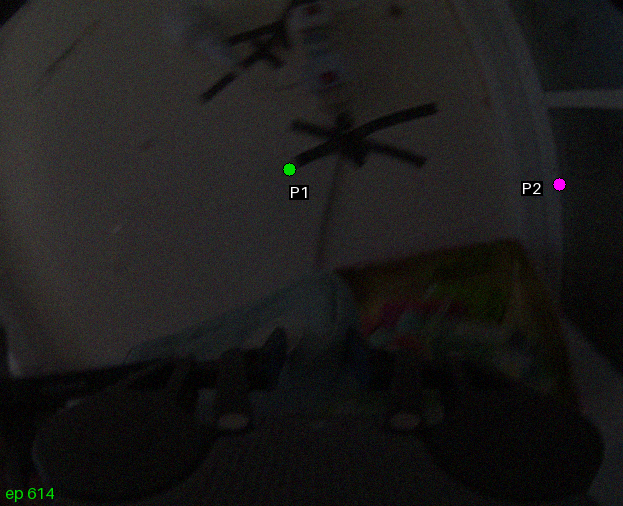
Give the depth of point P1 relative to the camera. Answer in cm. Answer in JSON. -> {"result_cm": 42.3}
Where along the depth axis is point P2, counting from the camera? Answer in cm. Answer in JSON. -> {"result_cm": 32.3}
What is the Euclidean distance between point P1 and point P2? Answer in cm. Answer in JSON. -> {"result_cm": 43.2}
